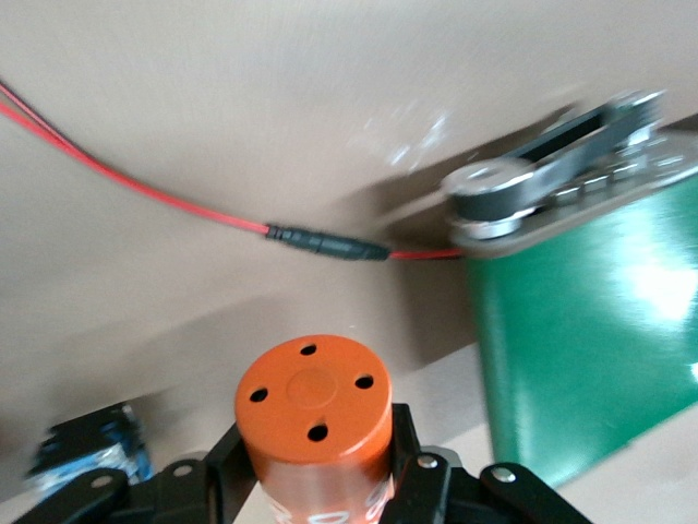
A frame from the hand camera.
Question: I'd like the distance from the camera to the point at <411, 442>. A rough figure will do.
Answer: around 128 mm

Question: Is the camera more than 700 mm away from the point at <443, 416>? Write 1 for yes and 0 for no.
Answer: 0

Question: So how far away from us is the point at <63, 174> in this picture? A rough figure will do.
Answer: around 153 mm

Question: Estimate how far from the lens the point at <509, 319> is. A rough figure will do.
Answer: around 168 mm

